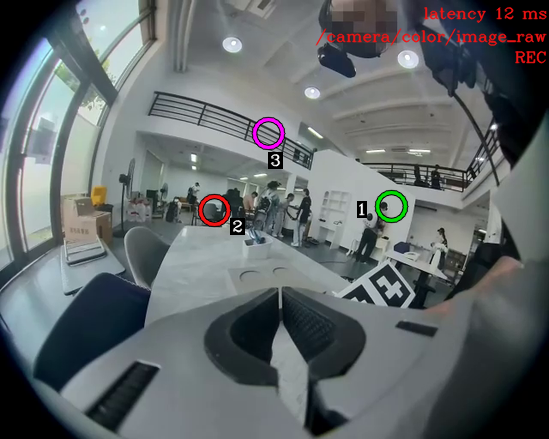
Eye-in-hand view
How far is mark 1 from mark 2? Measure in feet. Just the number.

14.7

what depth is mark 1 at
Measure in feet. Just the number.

8.9

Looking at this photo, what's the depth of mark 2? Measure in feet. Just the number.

9.2

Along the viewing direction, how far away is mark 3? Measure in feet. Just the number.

13.3

